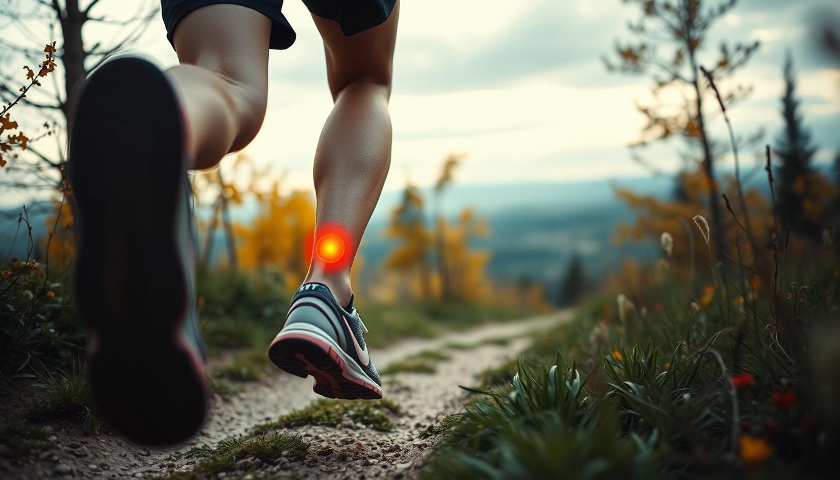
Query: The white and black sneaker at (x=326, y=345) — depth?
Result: Around 83.1 centimetres.
